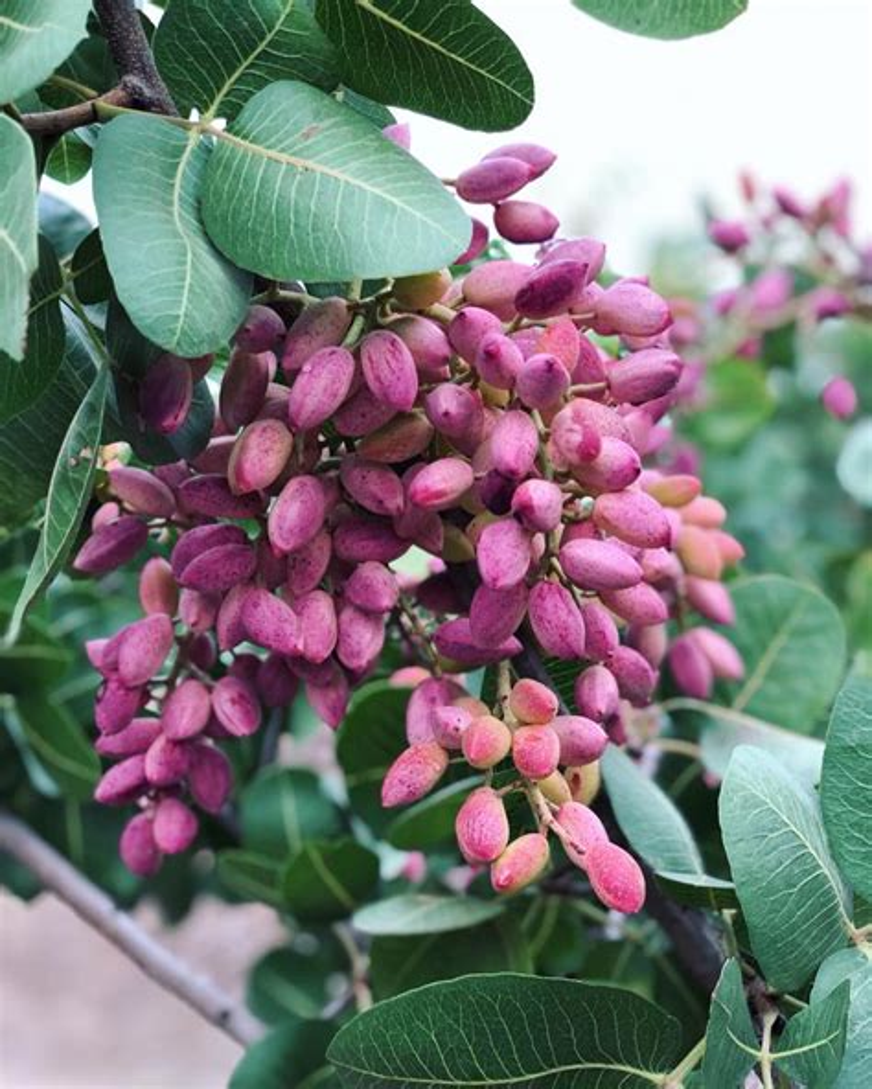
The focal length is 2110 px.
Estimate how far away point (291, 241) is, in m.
0.548
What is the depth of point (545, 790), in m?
0.566
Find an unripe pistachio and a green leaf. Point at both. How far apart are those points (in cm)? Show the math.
Unripe pistachio: at (468, 648), depth ≈ 58.4 cm
Green leaf: at (508, 1038), depth ≈ 57.4 cm
Offset across the image ≈ 10.6 cm
Depth offset = 58.4 − 57.4 = 1.0 cm
Total distance = √(offset across the image² + depth offset²) = √(10.6² + 1.0²) = 10.6 cm
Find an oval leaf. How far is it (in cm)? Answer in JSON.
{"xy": [324, 194], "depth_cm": 55.3}
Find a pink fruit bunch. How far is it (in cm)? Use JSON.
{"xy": [394, 475], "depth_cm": 57.1}
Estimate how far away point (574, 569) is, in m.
0.561
